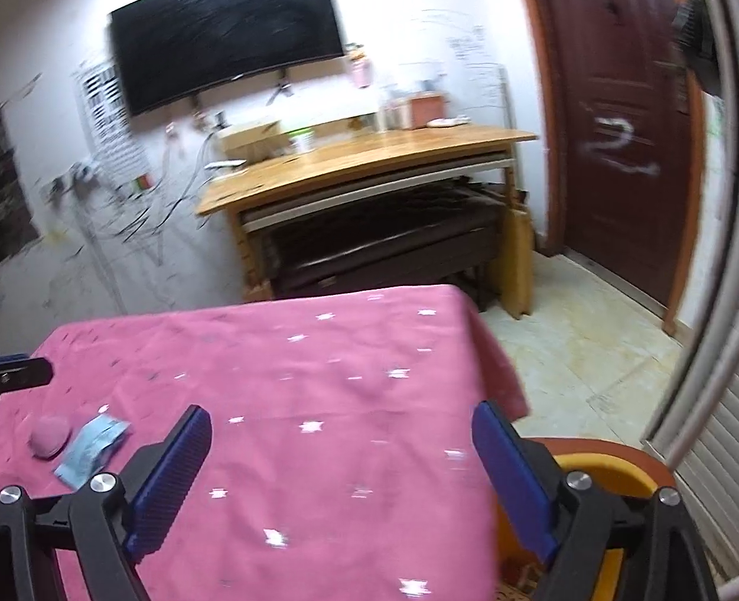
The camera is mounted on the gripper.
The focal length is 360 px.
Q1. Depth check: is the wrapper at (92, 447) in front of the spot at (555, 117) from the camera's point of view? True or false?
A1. True.

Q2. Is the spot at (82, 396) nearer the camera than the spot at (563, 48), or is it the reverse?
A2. spot at (82, 396)

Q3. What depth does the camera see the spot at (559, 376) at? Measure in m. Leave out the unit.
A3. 1.15

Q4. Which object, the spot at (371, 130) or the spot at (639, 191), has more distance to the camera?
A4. spot at (371, 130)

